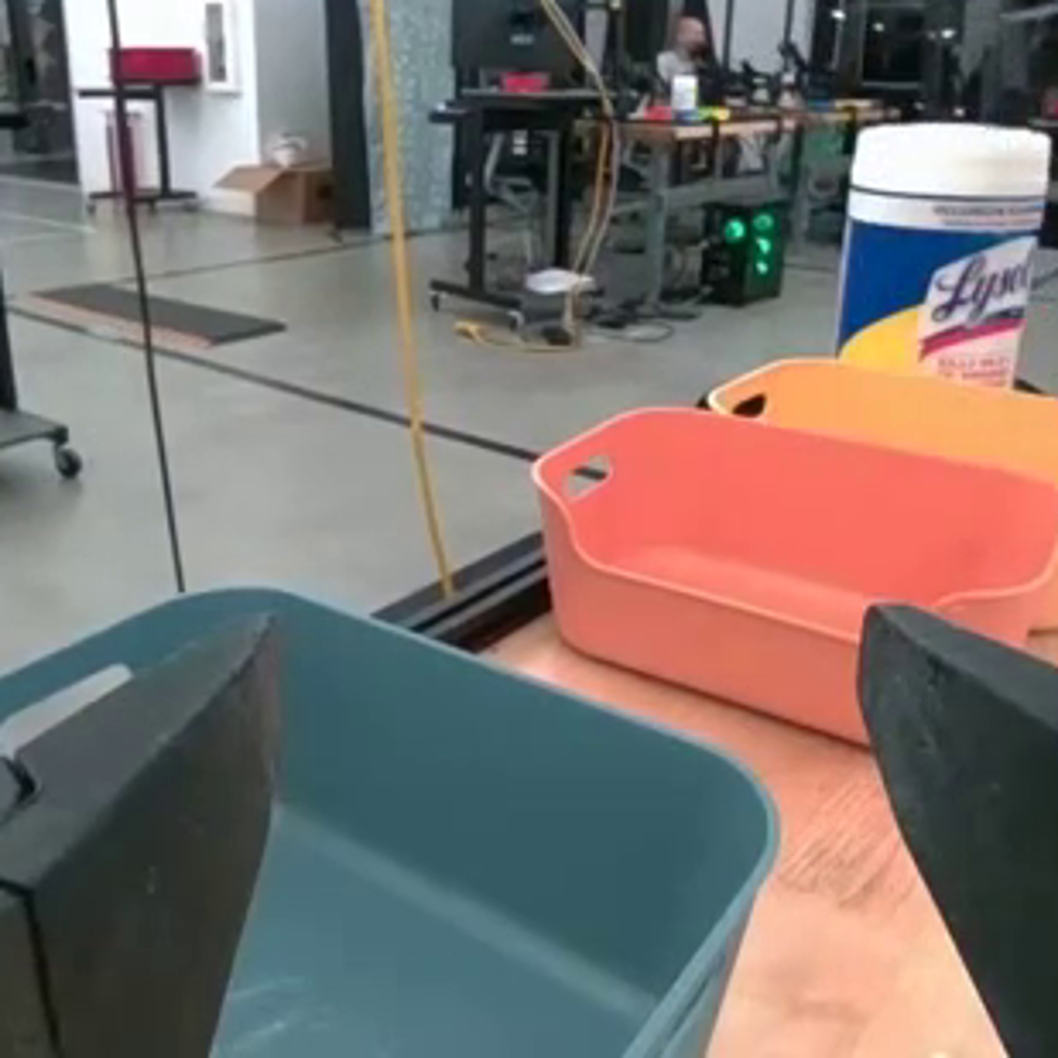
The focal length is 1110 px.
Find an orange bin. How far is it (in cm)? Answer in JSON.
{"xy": [751, 529], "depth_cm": 55.7}
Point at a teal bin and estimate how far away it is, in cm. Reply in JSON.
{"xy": [515, 864], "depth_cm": 32.0}
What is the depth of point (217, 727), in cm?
8.5
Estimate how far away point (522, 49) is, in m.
4.240
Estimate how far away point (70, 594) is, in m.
2.069
